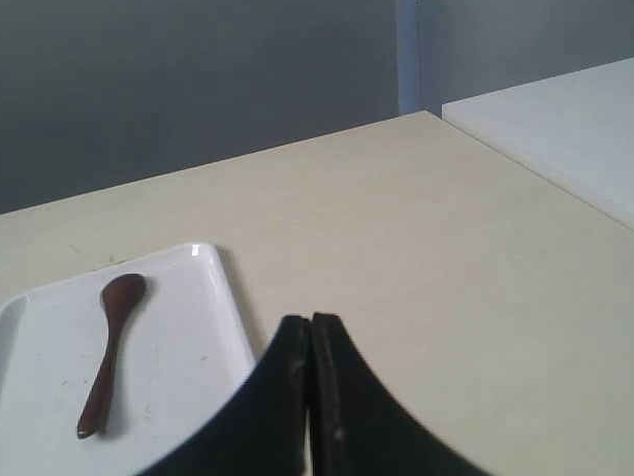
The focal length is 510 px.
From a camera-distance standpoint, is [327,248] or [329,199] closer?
[327,248]

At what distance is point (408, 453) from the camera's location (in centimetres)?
6.7

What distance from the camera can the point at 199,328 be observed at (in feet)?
1.325

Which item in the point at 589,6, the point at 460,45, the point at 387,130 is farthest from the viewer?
the point at 460,45

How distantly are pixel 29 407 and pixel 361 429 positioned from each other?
364 millimetres

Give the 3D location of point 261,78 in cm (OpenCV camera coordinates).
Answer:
(-9.5, -27.5, 86.8)

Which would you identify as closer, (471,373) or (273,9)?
(471,373)

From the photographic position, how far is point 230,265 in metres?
0.475

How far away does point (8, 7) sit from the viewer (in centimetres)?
67.6

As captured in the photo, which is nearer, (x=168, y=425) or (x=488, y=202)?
(x=168, y=425)

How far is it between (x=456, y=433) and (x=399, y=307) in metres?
0.112

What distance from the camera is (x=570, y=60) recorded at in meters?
0.796

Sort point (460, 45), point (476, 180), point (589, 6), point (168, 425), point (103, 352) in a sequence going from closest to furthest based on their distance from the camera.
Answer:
1. point (168, 425)
2. point (103, 352)
3. point (476, 180)
4. point (589, 6)
5. point (460, 45)

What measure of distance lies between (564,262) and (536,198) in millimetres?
102

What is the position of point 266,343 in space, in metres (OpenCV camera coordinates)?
(-0.037, 0.079, 0.385)

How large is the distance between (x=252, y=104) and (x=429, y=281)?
573mm

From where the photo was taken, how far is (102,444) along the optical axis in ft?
1.073

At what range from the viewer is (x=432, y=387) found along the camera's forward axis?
1.091 feet

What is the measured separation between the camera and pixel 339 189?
0.570 meters

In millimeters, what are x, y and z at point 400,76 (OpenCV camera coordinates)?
(163, -316, 987)

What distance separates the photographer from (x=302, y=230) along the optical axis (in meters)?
0.509

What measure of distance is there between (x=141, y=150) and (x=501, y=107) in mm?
557

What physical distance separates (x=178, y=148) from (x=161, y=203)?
28.6cm
